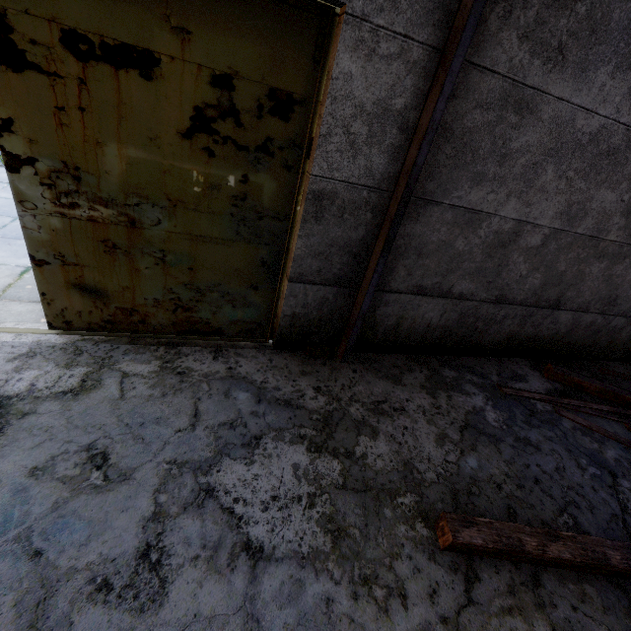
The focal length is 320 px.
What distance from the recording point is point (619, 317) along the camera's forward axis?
627 centimetres

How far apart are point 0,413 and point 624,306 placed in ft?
31.4

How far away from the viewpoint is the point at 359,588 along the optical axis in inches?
101

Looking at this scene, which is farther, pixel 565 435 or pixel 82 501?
pixel 565 435

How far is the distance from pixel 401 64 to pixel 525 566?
4.96 metres

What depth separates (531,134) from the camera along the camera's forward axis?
372 cm

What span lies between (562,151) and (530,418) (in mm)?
3748

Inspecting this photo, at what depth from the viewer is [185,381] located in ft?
12.8

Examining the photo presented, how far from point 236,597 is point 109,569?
95 centimetres

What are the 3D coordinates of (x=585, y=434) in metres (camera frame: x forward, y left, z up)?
(4.84, -4.13, -1.82)

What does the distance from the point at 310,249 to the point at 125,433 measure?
283cm

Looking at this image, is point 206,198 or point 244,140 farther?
point 206,198

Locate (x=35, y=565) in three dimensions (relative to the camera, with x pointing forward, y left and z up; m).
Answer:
(2.23, 1.98, -1.77)

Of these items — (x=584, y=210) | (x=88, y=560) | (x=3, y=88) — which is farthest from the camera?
(x=584, y=210)

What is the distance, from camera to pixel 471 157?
3723 millimetres

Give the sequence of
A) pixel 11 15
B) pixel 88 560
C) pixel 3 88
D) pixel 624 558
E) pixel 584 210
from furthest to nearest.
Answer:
pixel 584 210, pixel 624 558, pixel 3 88, pixel 11 15, pixel 88 560

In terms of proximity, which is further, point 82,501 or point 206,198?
point 206,198

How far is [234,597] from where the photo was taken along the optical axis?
2338 mm

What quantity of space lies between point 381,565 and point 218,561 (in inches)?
54.2

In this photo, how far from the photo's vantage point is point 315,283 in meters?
4.25

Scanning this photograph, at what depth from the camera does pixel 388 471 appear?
351cm

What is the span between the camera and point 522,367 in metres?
6.05

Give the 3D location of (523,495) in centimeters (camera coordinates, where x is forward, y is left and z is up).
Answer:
(366, -241, -209)
